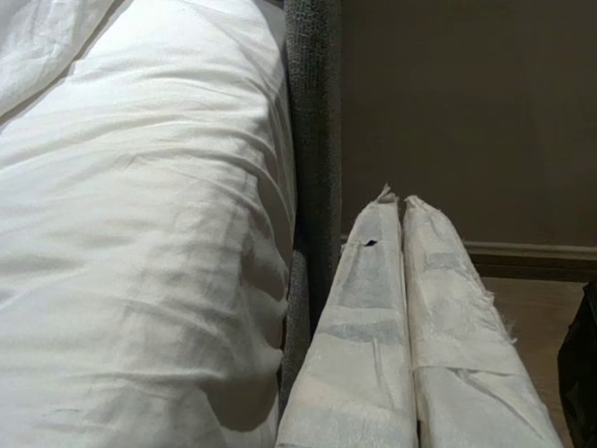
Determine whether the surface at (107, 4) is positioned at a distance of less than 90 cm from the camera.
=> Yes
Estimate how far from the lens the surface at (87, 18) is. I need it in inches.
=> 19.3 in
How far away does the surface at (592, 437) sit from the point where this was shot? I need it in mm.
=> 760 mm
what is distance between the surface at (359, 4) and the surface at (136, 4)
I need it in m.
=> 0.338 m
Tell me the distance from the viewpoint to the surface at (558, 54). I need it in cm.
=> 78.3 cm
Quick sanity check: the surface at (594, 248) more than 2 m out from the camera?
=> No
